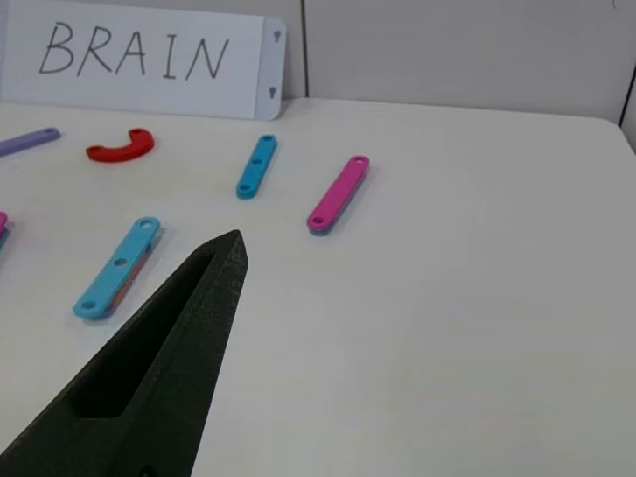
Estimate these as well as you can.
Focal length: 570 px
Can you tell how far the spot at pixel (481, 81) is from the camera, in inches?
Depth: 26.7 in.
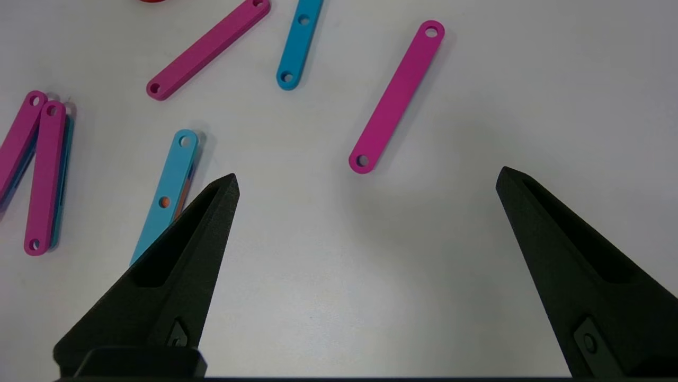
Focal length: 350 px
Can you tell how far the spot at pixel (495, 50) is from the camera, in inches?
Depth: 10.4 in.
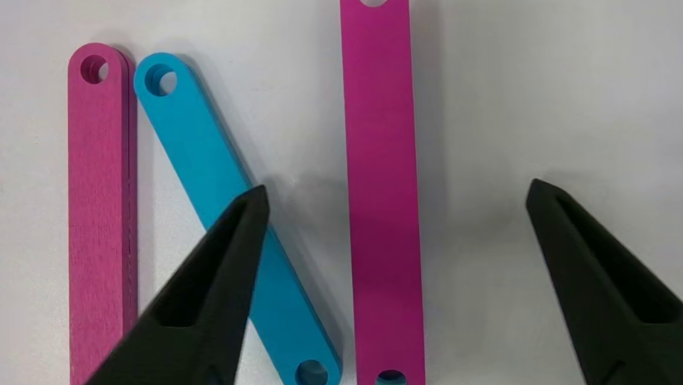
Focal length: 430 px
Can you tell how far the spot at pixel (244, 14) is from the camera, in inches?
Depth: 5.5 in.
